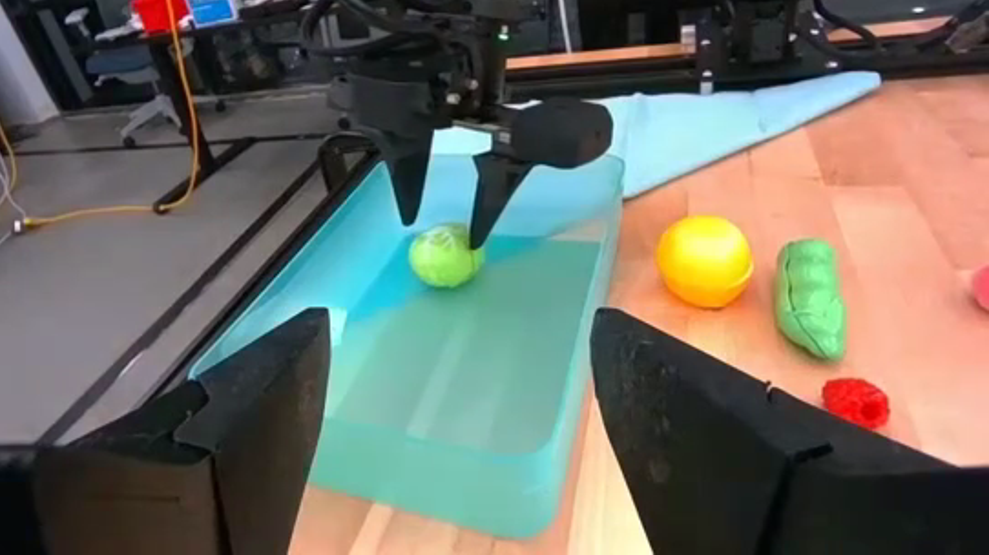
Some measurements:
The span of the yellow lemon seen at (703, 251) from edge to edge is 2.1 in.
